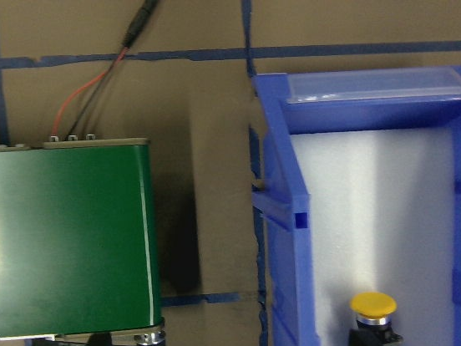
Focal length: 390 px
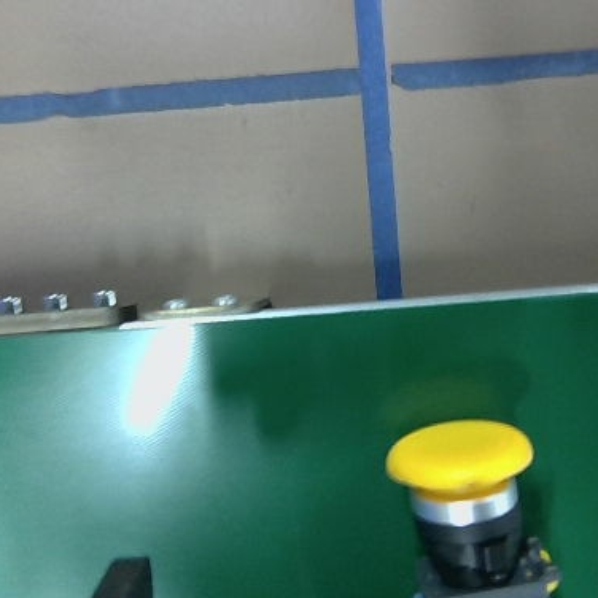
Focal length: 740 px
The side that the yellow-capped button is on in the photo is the right.
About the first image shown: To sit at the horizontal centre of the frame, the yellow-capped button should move left.
